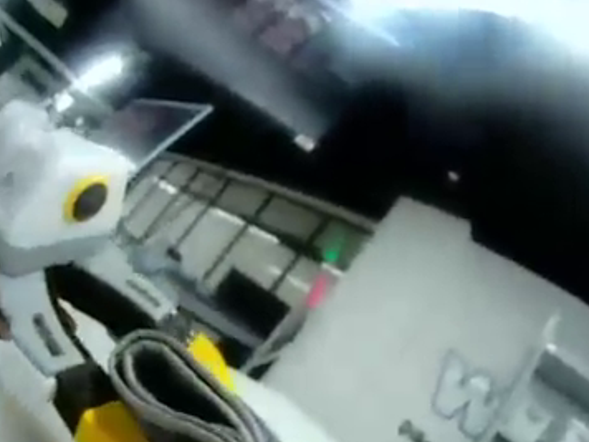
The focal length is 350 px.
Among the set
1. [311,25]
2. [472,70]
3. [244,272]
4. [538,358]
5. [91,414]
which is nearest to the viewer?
[91,414]

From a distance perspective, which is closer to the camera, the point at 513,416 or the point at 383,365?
the point at 513,416

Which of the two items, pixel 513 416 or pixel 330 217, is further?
pixel 330 217

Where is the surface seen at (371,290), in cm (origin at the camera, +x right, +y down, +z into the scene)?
(68.0, 58.4, 297.8)

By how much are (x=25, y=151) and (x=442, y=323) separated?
9.595 ft

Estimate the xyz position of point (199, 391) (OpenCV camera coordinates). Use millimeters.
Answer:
(-35, 64, 117)

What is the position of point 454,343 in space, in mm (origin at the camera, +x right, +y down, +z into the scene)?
(1299, 891, 2462)

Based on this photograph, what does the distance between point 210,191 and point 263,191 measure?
2.855ft

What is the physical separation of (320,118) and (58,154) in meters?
0.525

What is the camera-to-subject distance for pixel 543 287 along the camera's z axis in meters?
2.391

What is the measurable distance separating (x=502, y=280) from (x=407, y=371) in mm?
1129

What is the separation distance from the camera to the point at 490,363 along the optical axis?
2.254 meters

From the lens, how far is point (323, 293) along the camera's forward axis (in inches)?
116.61

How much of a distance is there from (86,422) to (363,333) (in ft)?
9.475

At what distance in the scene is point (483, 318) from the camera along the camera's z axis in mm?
2476

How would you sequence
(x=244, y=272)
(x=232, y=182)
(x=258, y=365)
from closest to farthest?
(x=258, y=365) < (x=244, y=272) < (x=232, y=182)

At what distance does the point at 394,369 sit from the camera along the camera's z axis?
2.523 meters

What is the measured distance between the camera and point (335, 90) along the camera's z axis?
62.2 centimetres

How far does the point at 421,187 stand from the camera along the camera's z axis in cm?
316.9

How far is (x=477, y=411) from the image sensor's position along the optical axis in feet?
6.817

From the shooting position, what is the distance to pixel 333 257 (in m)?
3.880

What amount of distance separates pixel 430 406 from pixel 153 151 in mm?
2605

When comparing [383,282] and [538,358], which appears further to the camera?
[383,282]
